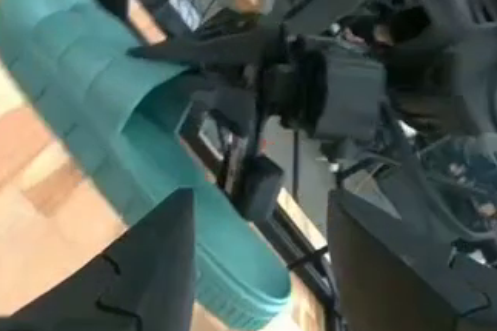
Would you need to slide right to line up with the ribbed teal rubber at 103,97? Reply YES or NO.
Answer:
NO
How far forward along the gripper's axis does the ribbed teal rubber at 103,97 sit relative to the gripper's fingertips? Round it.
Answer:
About 0.15 metres, forward only.
